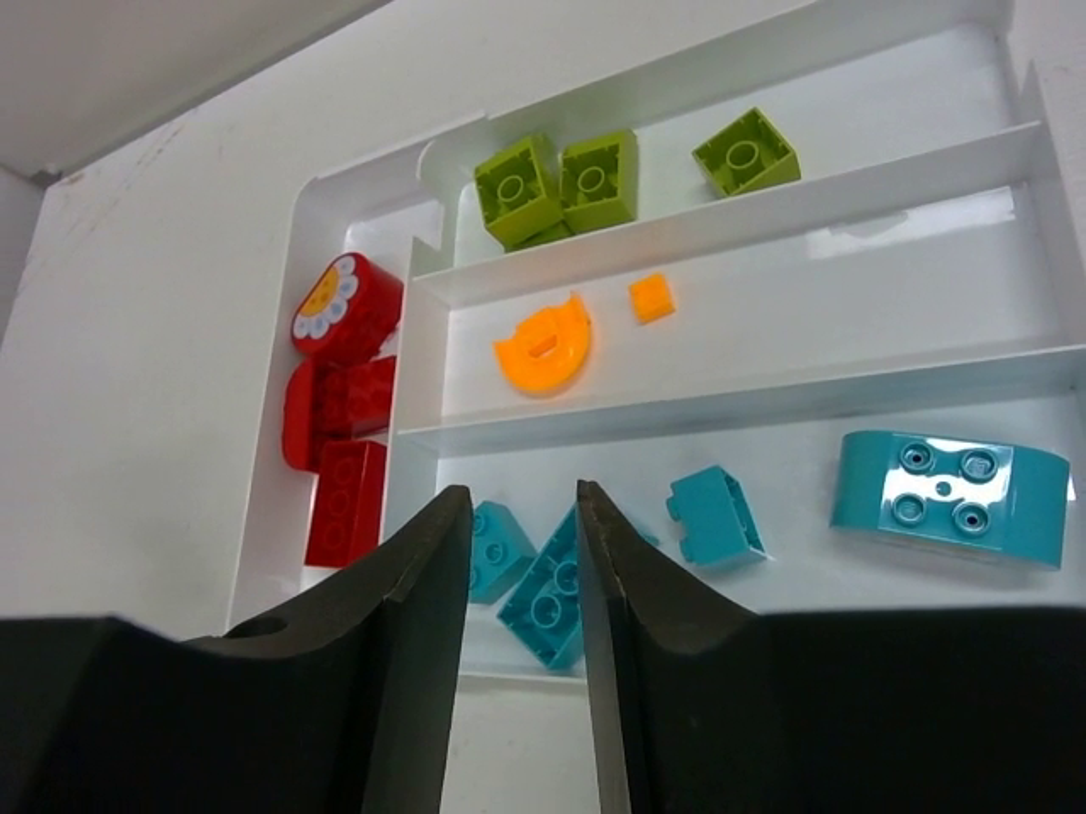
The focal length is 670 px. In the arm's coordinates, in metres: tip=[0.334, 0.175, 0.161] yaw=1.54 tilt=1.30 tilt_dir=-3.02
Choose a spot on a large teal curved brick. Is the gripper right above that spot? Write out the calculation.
Large teal curved brick: pixel (951, 492)
Where the gripper would land: (704, 576)
Error right in the image: about 0.087 m
Error up in the image: about 0.012 m
Image right, in the arm's axes = (cos(yaw), sin(yaw)) = (cos(1.54), sin(1.54)) = (0.031, 1.000)
Image up, in the arm's axes = (-sin(yaw), cos(yaw)) = (-1.000, 0.031)
Move = error right * image right + error up * image up = 0.087 * (0.031, 1.000) + 0.012 * (-1.000, 0.031) = (-0.009, 0.087) m
Goal = tip + move = (0.334, 0.175) + (-0.009, 0.087) = (0.325, 0.262) m
Length of the move = sqrt((-0.009)^2 + 0.087^2) = 0.087 m
Lined up (within 0.02 m)? 0.087 >= 0.02, so no
